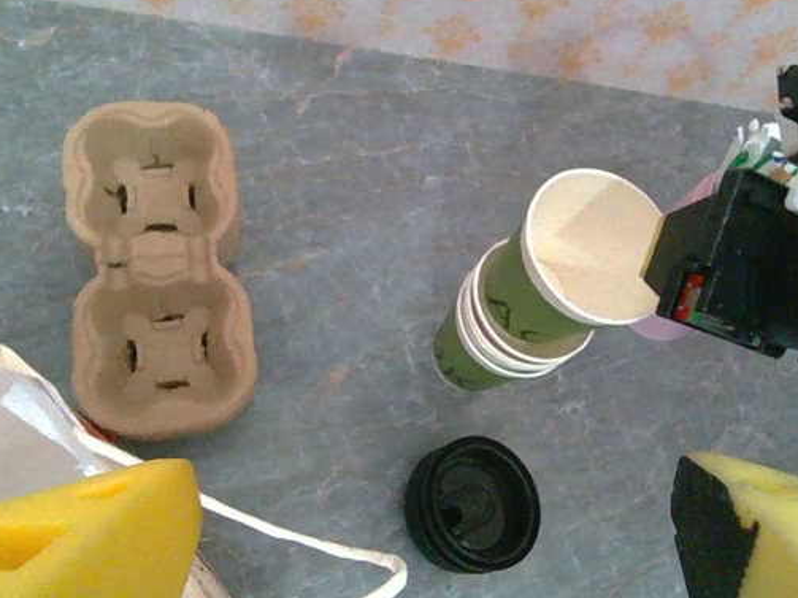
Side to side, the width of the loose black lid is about 9.8 cm.
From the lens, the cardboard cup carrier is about 39.1 cm away.
